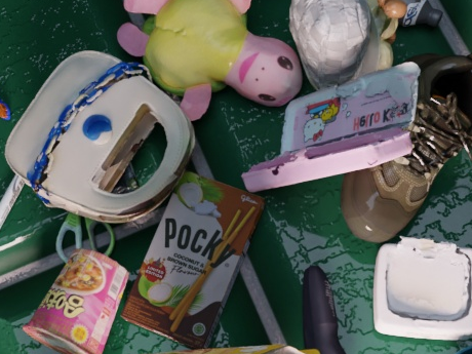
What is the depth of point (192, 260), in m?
1.07
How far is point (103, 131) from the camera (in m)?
1.04
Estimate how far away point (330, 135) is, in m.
0.99
